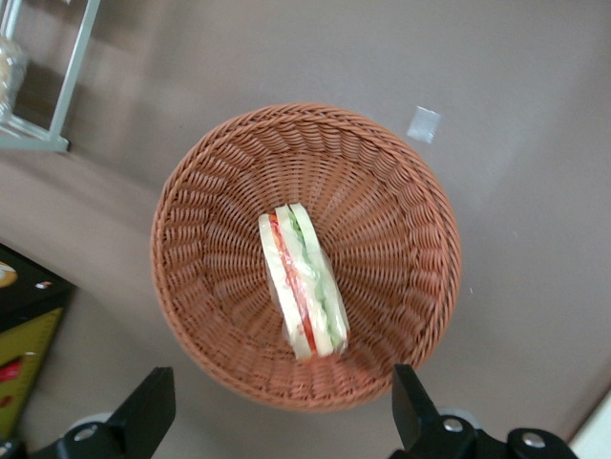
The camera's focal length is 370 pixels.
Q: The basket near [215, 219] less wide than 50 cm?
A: yes
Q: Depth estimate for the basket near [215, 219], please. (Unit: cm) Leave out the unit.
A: 39.6
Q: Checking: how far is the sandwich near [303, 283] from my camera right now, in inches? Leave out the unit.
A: 12.2
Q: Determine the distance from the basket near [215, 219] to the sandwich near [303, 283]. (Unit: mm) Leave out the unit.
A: 140
